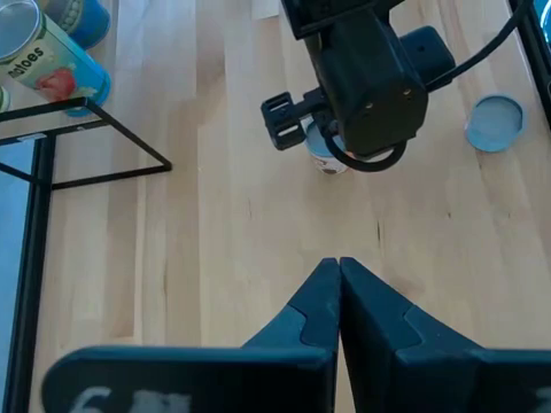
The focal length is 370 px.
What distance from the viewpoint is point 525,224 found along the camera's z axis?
421 mm

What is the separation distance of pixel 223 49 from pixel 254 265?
0.348m

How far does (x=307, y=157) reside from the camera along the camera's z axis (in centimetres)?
51.0

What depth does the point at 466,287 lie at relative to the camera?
417 millimetres

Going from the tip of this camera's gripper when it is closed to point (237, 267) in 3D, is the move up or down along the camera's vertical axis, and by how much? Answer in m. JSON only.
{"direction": "down", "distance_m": 0.060}

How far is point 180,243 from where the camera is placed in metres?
0.519

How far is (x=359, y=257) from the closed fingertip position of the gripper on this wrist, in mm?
361

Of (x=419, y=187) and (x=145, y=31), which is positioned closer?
(x=419, y=187)

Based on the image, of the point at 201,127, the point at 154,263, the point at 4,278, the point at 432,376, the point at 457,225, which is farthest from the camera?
the point at 4,278

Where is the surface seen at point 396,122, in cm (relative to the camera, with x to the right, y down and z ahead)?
(7.8, -5.4, 23.5)

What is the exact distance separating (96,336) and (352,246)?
362mm

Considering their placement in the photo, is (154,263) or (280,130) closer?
(280,130)

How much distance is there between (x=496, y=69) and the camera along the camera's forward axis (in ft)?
1.584

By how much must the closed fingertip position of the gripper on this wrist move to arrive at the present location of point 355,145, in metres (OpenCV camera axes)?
(0.037, -0.062, 0.140)

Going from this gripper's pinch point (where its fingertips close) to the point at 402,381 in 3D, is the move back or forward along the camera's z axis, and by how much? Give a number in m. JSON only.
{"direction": "back", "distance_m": 0.055}

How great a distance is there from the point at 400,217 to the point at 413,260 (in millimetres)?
57

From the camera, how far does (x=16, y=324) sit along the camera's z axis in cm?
52.3

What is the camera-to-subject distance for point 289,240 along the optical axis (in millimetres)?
483

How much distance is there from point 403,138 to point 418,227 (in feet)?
0.746

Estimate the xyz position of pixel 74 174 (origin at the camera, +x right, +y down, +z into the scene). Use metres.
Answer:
(-0.310, -0.049, 0.593)

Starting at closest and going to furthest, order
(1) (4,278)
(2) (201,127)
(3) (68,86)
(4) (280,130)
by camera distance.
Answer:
1. (4) (280,130)
2. (3) (68,86)
3. (2) (201,127)
4. (1) (4,278)

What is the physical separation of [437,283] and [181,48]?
0.525m

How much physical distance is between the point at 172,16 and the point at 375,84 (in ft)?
1.809

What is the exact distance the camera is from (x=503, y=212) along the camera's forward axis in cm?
43.0

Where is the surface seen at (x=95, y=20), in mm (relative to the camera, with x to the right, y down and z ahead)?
(-207, -215, 443)

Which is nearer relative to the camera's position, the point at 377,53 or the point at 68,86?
the point at 377,53

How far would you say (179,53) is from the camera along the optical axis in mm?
615
